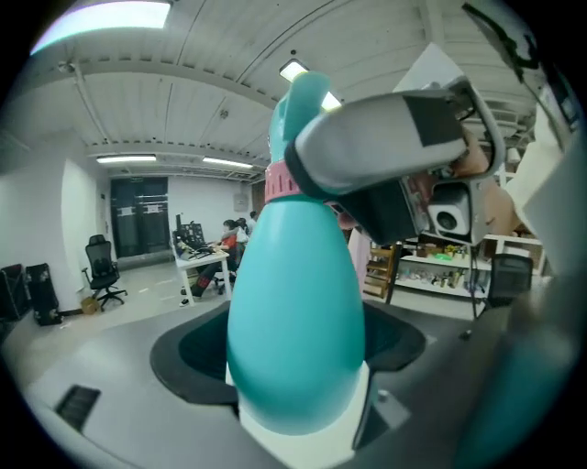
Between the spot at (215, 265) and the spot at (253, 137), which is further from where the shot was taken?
the spot at (253, 137)
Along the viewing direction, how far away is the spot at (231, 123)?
about 1.96 metres
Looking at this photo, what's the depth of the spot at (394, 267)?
about 1.06 metres
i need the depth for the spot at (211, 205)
about 4.44 metres
